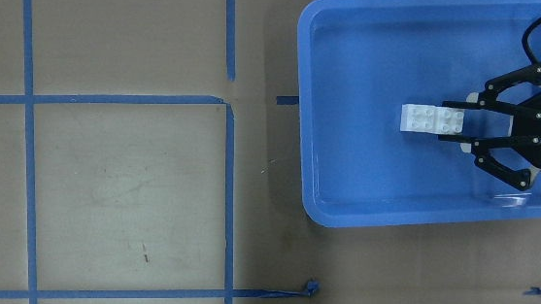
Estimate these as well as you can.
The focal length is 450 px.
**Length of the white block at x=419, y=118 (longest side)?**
0.071 meters.

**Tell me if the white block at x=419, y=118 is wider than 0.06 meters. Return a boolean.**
False

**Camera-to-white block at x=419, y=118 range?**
0.528 meters.

